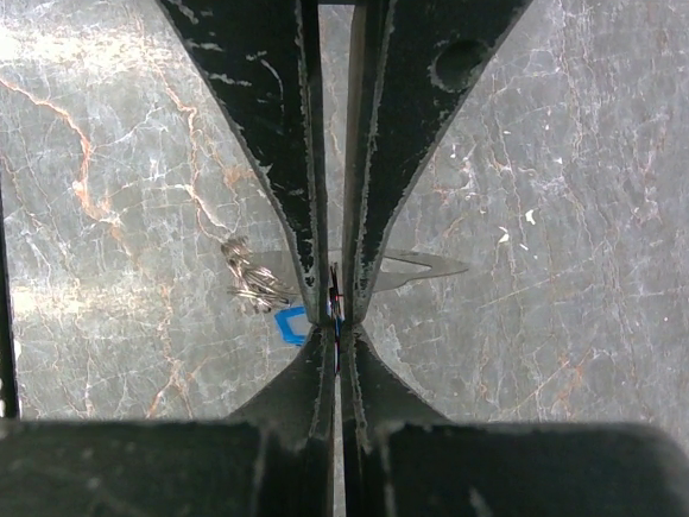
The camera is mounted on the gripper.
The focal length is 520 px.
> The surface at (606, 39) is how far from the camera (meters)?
0.372
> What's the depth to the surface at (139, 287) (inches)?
12.9
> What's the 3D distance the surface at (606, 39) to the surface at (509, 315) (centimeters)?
21.2
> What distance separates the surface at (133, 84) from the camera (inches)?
12.3
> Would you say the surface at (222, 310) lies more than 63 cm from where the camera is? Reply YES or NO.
NO
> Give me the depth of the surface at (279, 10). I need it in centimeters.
6.7
